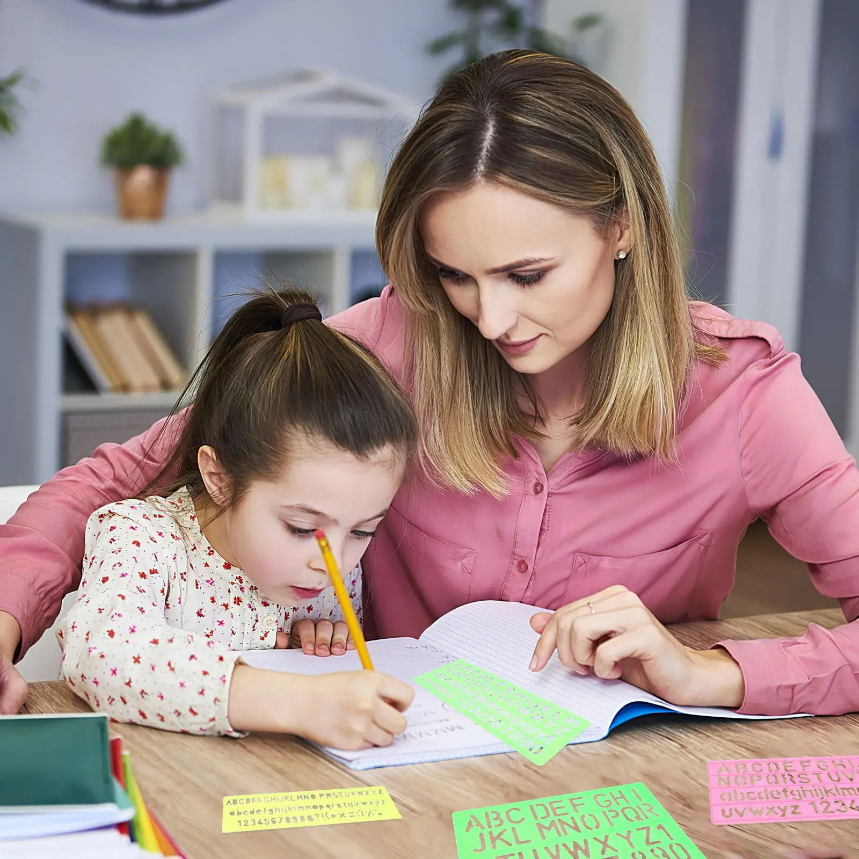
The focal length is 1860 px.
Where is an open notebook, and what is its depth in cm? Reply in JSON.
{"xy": [492, 653], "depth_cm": 154.3}
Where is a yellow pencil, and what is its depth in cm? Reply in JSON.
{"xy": [343, 601], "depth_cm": 139.3}
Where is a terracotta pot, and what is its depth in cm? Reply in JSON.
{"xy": [142, 191], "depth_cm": 334.5}
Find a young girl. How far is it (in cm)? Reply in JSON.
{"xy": [248, 541], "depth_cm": 151.5}
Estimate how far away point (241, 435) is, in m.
1.534
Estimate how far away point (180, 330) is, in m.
3.478
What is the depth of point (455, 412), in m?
1.726
